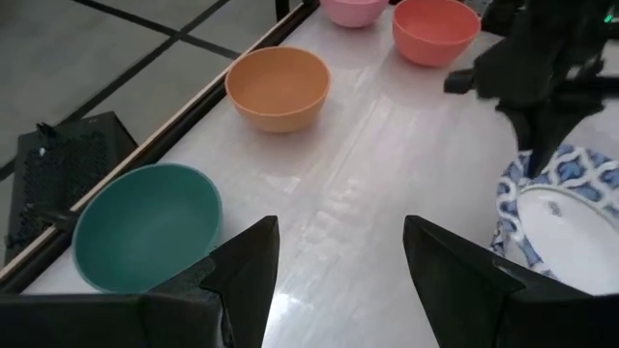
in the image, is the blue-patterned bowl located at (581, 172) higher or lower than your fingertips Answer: higher
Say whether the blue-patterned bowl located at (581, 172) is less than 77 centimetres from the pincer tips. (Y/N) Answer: Y
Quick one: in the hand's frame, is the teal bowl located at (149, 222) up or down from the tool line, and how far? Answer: down 12.9 centimetres
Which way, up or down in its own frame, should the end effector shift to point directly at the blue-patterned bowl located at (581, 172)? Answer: down
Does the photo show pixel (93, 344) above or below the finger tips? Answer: below
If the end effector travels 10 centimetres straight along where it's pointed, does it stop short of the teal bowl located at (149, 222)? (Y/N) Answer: Y
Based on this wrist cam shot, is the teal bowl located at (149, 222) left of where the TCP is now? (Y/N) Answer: Y
